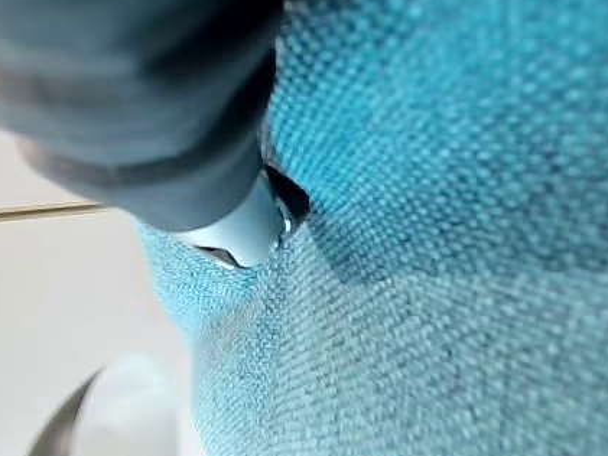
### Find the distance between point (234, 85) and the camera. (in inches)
about 2.5 in

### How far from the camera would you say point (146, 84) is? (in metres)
about 0.067 m

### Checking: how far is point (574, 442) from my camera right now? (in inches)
about 3.1 in

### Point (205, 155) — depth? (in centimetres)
about 7.1 cm

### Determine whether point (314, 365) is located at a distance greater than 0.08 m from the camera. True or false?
true

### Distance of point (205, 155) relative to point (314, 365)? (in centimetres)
about 5.5 cm

